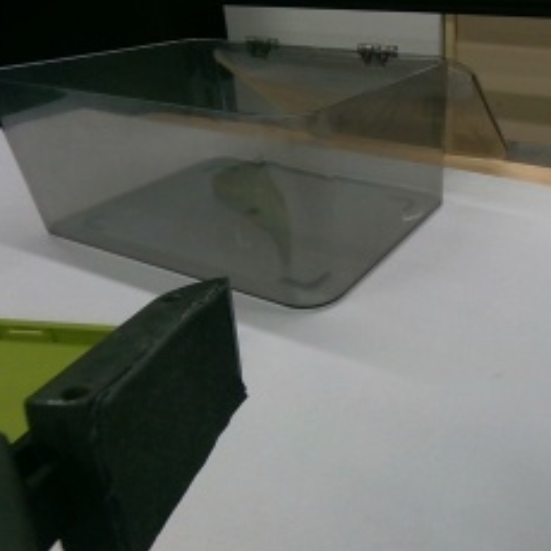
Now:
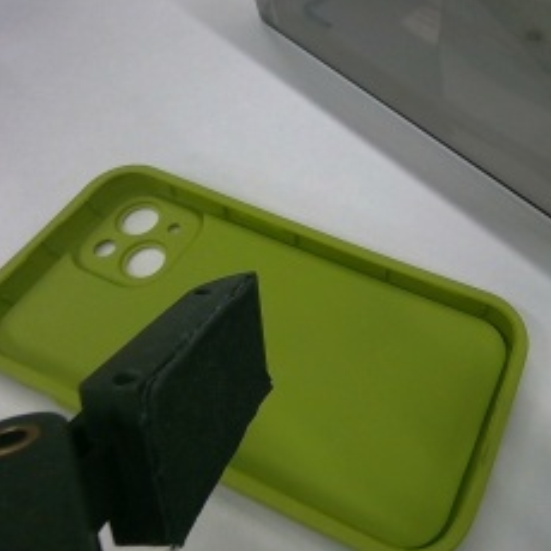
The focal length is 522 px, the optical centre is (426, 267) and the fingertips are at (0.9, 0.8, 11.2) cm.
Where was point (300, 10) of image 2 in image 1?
[81, 224]
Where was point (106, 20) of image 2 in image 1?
out of view
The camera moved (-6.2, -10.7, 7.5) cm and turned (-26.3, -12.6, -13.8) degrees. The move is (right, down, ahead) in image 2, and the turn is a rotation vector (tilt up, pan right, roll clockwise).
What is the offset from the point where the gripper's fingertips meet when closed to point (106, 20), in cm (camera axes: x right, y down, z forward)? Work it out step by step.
In image 1: out of view, so can't triangulate
Depth by eye ~ 24.3 cm
Right of the camera ~ -15.1 cm
Down from the camera ~ -11.6 cm
From the fingertips = (right, down, depth) - fingertips = (-15.1, -11.6, 24.3) - (0.9, 0.8, 11.2) = (-16.0, -12.4, 13.1) cm
Between the fingers? no
